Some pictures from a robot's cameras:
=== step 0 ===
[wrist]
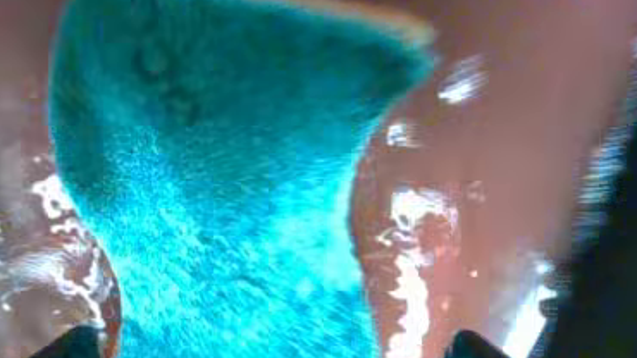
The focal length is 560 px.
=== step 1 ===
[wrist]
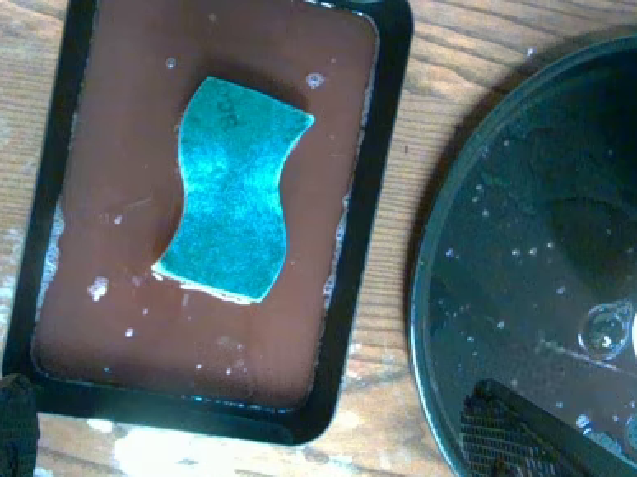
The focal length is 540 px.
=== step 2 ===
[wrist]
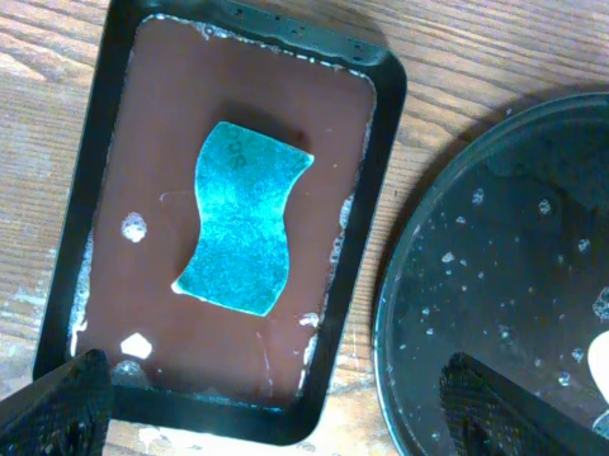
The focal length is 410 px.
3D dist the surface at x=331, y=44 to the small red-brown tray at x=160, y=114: 12.3 cm
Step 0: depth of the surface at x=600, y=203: 14.9 cm
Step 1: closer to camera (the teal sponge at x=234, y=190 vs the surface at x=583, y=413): the teal sponge at x=234, y=190
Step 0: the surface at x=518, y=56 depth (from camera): 13.1 cm
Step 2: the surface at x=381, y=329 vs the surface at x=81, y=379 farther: the surface at x=381, y=329
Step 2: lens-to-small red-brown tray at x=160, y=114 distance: 27.2 cm
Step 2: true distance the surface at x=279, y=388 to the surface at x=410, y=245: 14.4 cm
